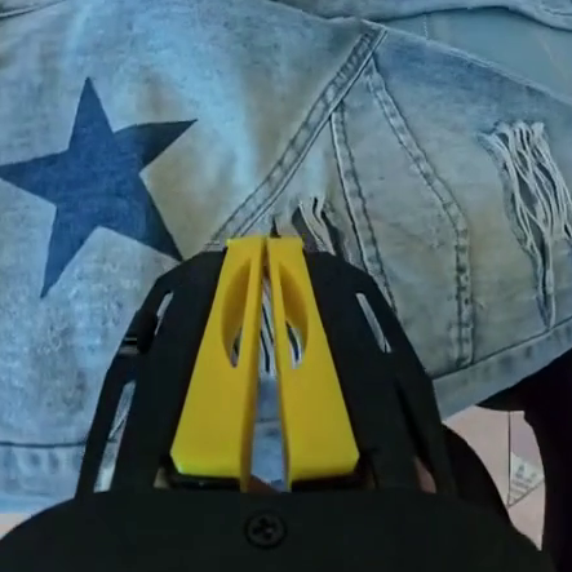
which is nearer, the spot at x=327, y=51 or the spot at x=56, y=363 the spot at x=56, y=363
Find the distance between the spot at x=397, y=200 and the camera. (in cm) roughly 26.3 cm
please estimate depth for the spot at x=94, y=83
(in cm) roughly 19.6 cm
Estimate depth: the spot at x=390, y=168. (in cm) roughly 26.4 cm
